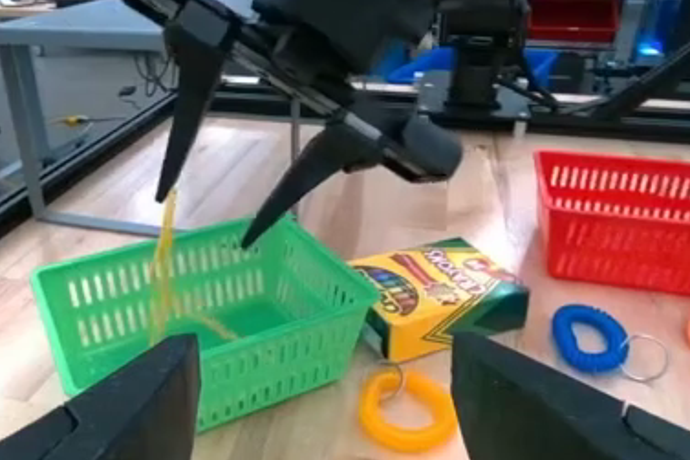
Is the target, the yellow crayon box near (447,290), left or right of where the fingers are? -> Right
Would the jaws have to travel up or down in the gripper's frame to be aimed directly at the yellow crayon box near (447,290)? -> Down
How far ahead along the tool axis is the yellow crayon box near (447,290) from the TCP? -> 8.8 inches
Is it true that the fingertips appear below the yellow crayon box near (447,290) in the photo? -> Yes
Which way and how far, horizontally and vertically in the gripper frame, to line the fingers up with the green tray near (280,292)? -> 0.3 inches to the left; 3.6 inches down
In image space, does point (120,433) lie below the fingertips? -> Yes
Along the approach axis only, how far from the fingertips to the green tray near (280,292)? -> 9.8 inches
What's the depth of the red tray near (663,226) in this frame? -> 14.2 inches
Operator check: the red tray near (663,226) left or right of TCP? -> Right
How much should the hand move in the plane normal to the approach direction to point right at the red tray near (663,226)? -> 8.9 inches to the right; 1.9 inches down
